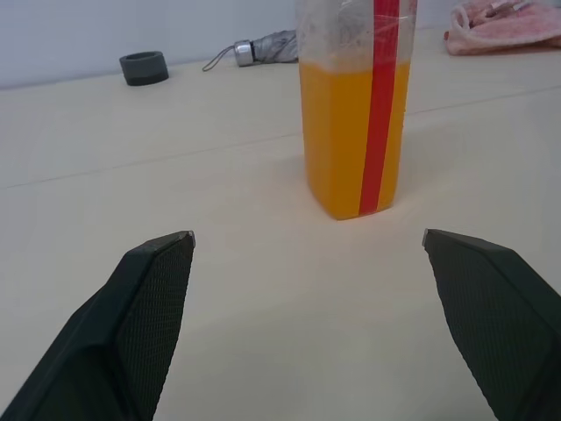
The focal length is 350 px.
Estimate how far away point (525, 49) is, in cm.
45.7
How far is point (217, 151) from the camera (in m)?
0.286
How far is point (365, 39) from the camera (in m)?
0.149
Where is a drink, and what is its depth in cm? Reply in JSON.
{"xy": [351, 139], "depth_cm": 17.3}
